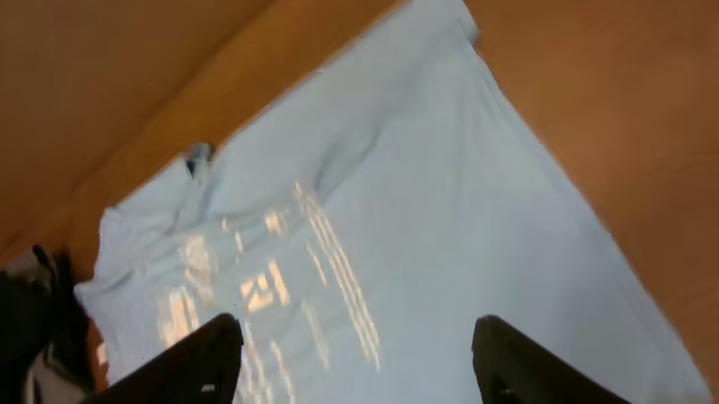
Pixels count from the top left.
What's the depth of the shirt @ (371, 226) in this frame, in centimetres?
=> 42.4 cm
Give me the direct distance from the shirt @ (371, 226) to pixel (542, 113). Give it in centimetres.
=> 21.5 cm
At what distance from the camera does pixel (357, 147) appear, in centimetres?
=> 44.3 cm
